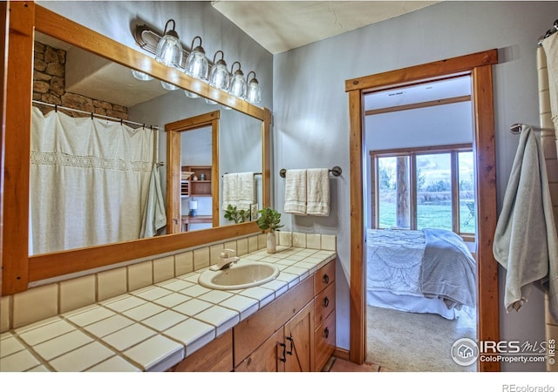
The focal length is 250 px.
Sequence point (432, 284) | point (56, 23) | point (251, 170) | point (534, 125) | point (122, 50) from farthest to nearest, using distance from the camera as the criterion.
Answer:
point (432, 284) > point (251, 170) > point (534, 125) > point (122, 50) > point (56, 23)

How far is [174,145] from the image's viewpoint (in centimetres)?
137

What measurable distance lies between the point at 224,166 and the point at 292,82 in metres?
0.93

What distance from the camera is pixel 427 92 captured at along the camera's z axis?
141 inches

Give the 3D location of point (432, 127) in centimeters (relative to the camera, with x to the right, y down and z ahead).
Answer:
(266, -119, 429)

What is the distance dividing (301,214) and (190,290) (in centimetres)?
106

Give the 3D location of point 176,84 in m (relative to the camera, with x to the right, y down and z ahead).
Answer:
(-0.55, -0.60, 1.33)

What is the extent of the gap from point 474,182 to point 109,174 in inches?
76.9

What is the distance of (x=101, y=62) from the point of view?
104 centimetres

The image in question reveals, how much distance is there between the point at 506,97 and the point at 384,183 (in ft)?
11.5

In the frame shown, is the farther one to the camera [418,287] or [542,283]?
[418,287]

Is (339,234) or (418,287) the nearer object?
(339,234)

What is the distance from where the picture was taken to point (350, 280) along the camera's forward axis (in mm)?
1781

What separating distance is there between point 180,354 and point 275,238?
3.81 feet

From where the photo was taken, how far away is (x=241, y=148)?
1.87 metres

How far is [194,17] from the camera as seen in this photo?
144 centimetres

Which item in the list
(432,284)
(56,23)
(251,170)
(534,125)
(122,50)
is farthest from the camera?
(432,284)

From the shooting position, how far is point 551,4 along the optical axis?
4.26 feet

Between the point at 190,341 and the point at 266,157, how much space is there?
153 centimetres

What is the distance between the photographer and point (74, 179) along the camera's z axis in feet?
3.30

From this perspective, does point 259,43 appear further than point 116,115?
Yes

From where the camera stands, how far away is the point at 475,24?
1449 millimetres

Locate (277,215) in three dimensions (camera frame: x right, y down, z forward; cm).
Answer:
(-1, 14, 182)
